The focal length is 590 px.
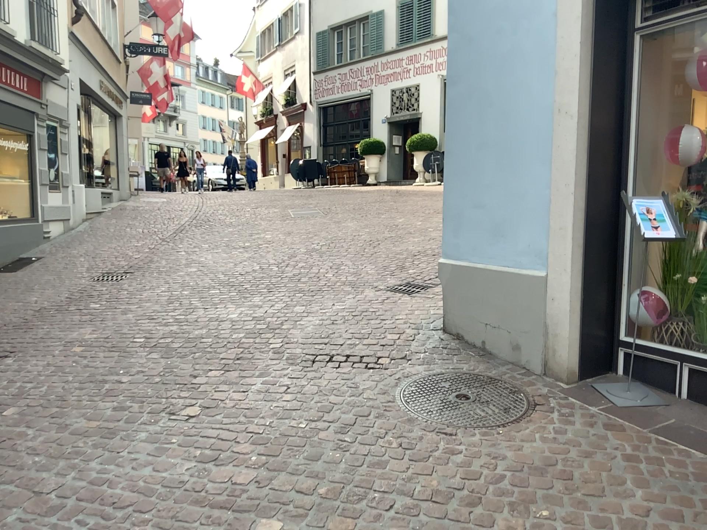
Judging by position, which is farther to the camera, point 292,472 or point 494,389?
point 494,389

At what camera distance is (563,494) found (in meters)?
2.32

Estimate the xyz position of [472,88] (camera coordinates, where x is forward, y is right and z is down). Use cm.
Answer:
(396, 84, -120)

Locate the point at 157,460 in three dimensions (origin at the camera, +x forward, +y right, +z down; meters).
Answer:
(2.71, -0.88, 0.91)

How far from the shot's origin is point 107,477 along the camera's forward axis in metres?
2.59

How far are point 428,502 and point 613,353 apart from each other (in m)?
1.96

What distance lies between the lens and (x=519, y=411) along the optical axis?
10.2 feet

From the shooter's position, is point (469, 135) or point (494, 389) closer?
point (494, 389)

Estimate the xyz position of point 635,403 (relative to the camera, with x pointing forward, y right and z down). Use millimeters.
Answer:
(3201, 1569, 752)

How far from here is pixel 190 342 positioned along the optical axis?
447cm

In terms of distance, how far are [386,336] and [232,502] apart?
218 cm

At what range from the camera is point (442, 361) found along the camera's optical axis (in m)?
3.86

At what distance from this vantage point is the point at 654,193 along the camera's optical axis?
12.7 feet

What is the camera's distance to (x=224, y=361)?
158 inches

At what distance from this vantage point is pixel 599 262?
3.52 m

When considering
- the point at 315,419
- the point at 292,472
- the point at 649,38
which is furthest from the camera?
the point at 649,38

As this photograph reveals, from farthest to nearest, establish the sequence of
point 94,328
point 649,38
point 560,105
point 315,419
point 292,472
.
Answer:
point 94,328 → point 649,38 → point 560,105 → point 315,419 → point 292,472

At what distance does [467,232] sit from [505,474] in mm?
1957

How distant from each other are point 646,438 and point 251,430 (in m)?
1.90

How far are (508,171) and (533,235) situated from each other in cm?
46

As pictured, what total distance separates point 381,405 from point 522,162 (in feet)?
5.61

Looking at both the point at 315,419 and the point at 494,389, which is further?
the point at 494,389

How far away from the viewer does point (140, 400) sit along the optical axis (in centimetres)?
343
